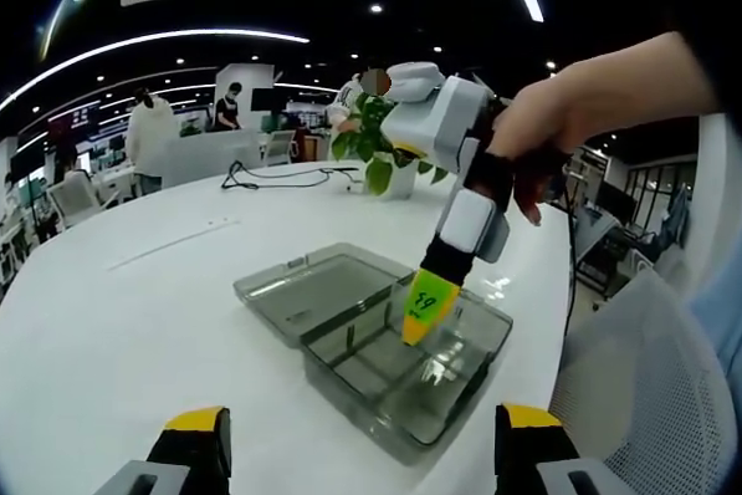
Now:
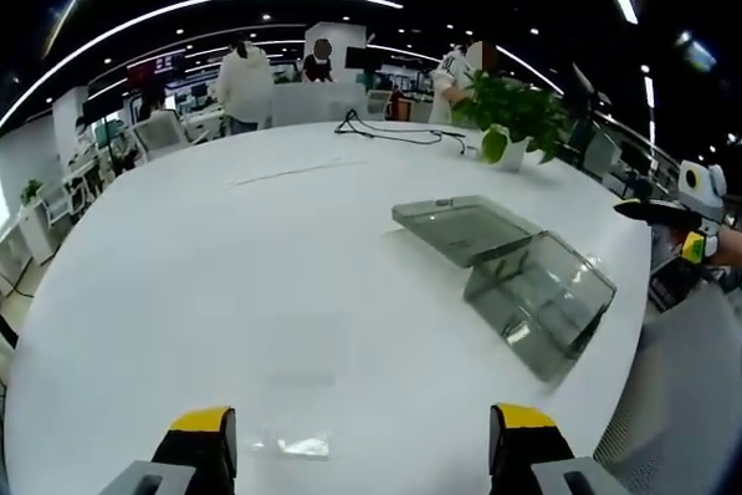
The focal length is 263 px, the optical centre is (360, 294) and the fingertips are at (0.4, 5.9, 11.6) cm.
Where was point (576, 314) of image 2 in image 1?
[462, 363]
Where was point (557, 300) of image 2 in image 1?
[436, 351]
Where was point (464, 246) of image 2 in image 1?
[298, 322]
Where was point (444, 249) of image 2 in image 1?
[278, 327]
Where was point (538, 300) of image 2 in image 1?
[409, 358]
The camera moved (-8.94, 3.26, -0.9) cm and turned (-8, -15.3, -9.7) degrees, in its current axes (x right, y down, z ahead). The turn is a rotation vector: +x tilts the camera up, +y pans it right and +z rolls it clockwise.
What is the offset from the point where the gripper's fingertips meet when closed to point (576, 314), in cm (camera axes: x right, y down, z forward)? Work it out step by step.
Same point in image 1: (462, 363)
Lens distortion: large, but it has little effect on this depth
Without the rotation = (462, 363) rotated by (8, 15.3, 9.7) degrees = (536, 356)
Parallax in y = 356 - 314 = 42 px
Pixels from centre = 356 - 294 = 62 px
Depth = (focal length * move down - pixels from centre * move ahead) / parallax = (263 * 3.26 - 62 * (-0.9)) / 42 = (857.38 - (-55.8)) / 42 = 913.18 / 42 = 21.7 cm
Right of the camera ≈ 23.9 cm
Down from the camera ≈ 2.2 cm
From the fingertips = (right, down, depth) - fingertips = (23.9, 2.2, 21.7) - (0.4, 5.9, 11.6) = (23.5, -3.7, 10.1) cm
Between the fingers? no
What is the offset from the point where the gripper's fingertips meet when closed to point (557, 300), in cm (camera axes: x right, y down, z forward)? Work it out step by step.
Same point in image 1: (436, 351)
Lens distortion: too large to triangulate
Estimated depth ≈ 23.3 cm
Right of the camera ≈ 22.1 cm
Down from the camera ≈ 0.7 cm
From the fingertips = (right, down, depth) - fingertips = (22.1, 0.7, 23.3) - (0.4, 5.9, 11.6) = (21.7, -5.2, 11.7) cm
Between the fingers? no
